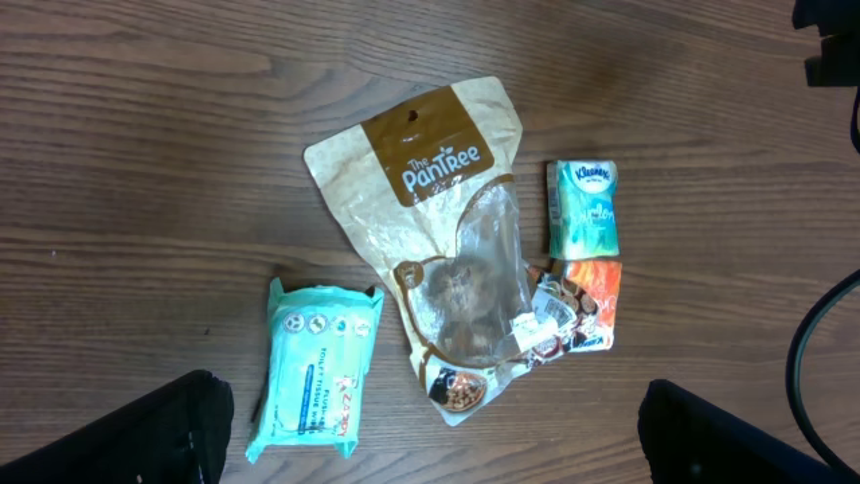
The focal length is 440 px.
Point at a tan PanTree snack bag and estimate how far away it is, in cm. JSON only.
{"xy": [410, 172], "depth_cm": 28.5}
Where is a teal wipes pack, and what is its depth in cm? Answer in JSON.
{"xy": [324, 317], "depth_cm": 29.3}
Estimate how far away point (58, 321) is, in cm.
26.9
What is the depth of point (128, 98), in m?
0.261
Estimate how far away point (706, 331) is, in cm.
42.2
